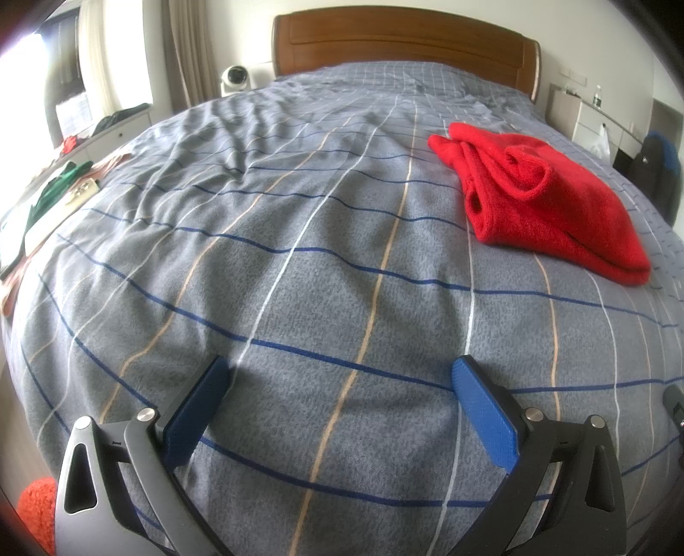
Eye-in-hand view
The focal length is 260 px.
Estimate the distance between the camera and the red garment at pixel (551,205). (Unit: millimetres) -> 117
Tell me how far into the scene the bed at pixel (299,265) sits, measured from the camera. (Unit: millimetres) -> 124
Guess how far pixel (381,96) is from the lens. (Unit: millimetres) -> 597
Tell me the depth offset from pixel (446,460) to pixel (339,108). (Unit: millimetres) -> 345
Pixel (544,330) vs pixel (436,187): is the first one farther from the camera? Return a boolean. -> False
